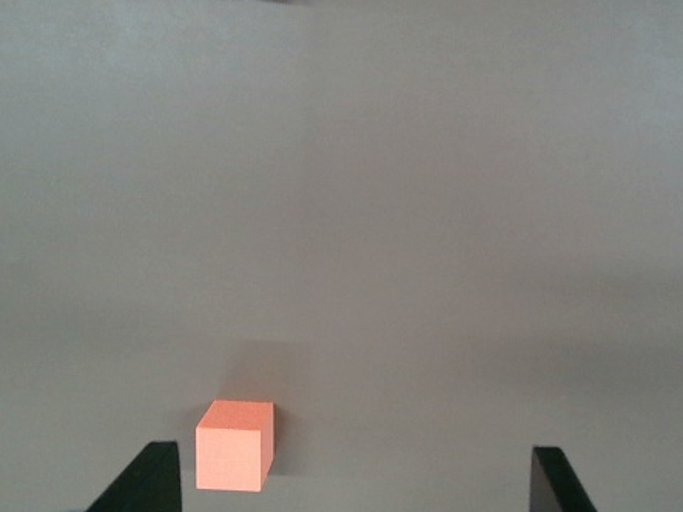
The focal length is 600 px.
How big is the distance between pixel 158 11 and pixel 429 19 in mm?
243

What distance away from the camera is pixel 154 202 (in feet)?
1.913

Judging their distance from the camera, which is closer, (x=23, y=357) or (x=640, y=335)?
(x=640, y=335)

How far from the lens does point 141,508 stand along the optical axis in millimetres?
134

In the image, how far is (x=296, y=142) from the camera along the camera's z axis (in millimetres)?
559

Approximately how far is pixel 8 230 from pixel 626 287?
23.69 inches

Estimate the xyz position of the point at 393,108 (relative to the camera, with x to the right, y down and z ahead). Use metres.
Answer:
(0.049, -0.136, 0.545)

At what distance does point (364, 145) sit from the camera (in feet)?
1.819

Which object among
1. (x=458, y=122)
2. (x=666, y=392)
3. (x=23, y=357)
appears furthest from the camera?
(x=23, y=357)

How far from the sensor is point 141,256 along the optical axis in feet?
1.956

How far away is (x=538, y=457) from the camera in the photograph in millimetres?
147

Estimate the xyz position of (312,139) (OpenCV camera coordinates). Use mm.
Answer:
(-26, -108, 558)

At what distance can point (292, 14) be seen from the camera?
1.753ft

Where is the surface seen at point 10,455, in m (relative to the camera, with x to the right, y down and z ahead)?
(-0.341, 0.206, 0.656)

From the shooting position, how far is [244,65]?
1.797 ft

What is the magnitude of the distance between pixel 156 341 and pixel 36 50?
0.292 metres

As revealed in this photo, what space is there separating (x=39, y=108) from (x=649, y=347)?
0.630 m

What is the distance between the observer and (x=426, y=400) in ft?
1.988

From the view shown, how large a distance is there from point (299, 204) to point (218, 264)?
0.100 m

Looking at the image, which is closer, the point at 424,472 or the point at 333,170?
the point at 333,170

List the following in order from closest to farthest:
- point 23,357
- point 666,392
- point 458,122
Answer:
point 458,122, point 666,392, point 23,357

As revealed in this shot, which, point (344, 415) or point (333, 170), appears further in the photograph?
point (344, 415)

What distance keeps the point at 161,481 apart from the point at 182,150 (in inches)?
18.22
